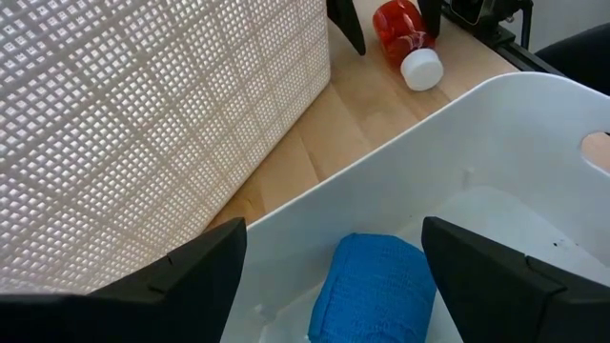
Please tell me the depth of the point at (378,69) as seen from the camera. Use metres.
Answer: 0.289 metres
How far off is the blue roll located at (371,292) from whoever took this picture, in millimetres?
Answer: 133 millimetres
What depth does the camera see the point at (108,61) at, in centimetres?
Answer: 12.7 centimetres
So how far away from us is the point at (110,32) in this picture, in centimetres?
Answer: 12.3 centimetres
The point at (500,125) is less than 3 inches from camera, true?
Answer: No
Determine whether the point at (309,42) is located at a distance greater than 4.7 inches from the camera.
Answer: Yes
